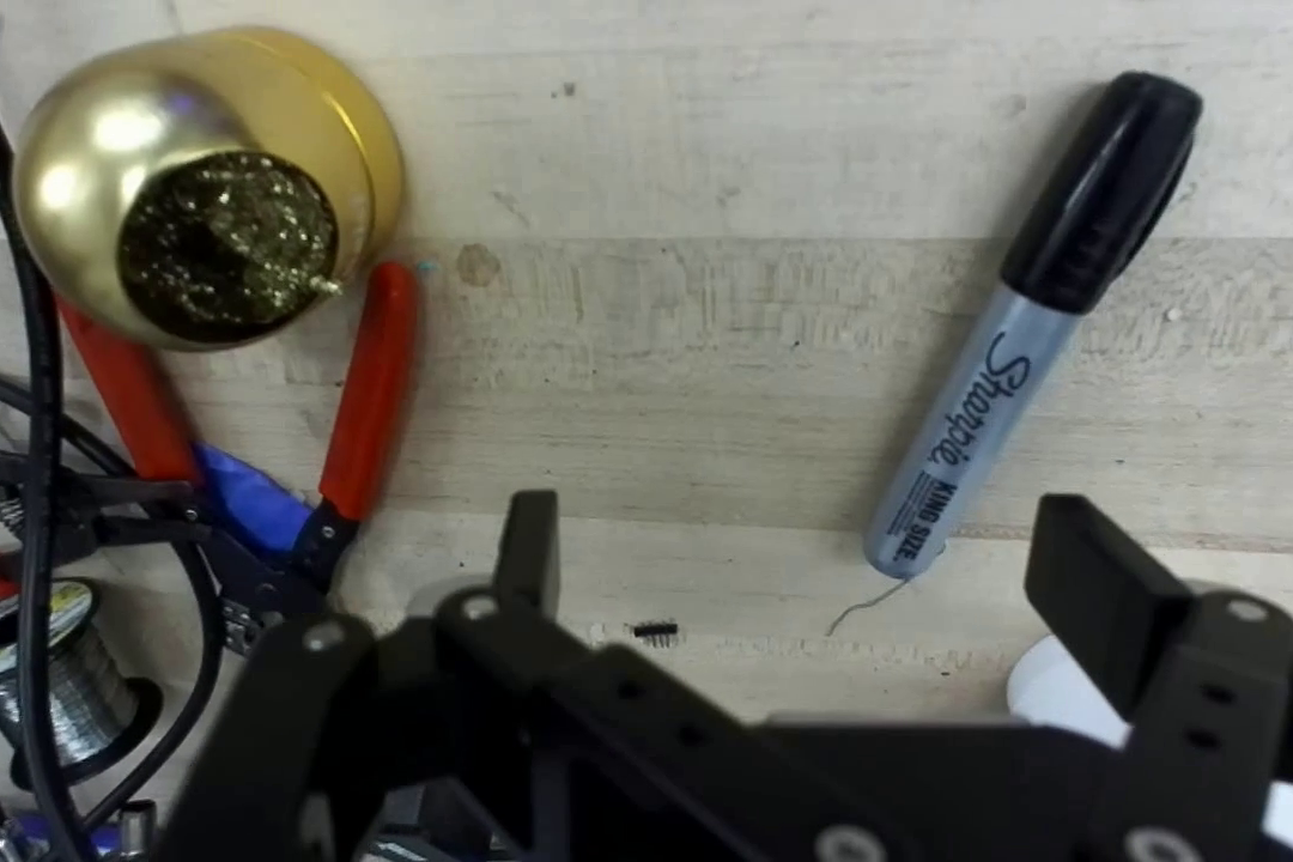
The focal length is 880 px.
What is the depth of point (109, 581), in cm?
33.2
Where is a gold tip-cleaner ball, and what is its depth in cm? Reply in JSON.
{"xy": [207, 181], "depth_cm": 17.9}
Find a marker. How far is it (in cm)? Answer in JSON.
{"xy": [975, 419], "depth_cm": 22.3}
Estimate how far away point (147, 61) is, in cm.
18.3
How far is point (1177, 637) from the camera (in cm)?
10.5
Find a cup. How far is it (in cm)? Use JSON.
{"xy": [1064, 694], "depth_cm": 26.0}
